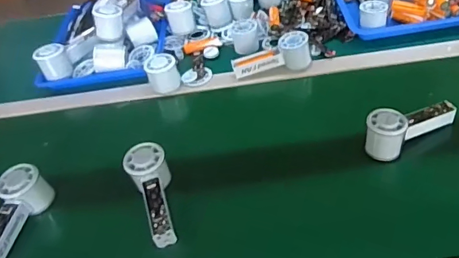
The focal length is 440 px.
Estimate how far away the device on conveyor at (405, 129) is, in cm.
66.9
